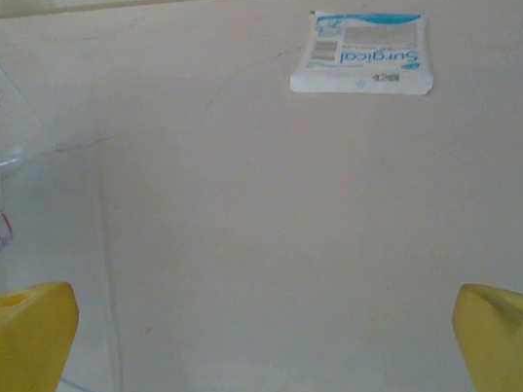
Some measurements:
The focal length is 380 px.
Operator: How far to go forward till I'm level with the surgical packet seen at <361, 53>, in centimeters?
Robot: 23.8 cm.
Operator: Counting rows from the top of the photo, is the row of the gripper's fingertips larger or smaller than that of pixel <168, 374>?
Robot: Smaller.
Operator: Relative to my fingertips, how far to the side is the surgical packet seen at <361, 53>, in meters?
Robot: Right: 0.076 m.
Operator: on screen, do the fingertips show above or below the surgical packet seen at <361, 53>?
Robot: Below.
